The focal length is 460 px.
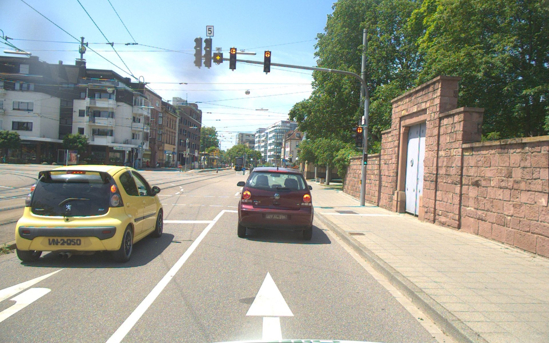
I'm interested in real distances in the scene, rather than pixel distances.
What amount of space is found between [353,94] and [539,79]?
43.4ft

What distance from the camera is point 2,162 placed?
204 feet

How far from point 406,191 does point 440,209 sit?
3.84m

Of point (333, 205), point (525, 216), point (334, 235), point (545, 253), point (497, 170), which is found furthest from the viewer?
point (333, 205)

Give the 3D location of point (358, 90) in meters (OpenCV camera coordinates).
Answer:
(5.39, -5.05, 31.21)

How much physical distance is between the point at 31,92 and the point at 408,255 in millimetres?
72805

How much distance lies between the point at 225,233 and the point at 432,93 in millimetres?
7292

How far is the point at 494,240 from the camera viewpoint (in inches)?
368

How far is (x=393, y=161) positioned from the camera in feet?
55.5

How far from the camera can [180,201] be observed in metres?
17.7

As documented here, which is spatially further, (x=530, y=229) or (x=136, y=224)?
(x=530, y=229)

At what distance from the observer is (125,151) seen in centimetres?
7657

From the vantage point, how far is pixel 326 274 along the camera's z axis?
21.8 ft

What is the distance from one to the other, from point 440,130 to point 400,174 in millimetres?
3854

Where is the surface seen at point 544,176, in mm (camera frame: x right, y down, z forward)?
(4558, 125, 7911)

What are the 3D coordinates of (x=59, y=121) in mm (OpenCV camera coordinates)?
(-35207, -7281, 74126)

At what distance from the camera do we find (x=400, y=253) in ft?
25.4

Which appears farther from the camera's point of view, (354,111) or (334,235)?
(354,111)

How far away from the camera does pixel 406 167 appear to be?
16220 millimetres

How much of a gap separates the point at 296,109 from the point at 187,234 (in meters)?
23.7

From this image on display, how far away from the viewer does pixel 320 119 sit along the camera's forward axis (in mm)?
30363

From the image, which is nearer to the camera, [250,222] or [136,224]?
[136,224]

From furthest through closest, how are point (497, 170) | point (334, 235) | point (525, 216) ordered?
point (334, 235) → point (497, 170) → point (525, 216)
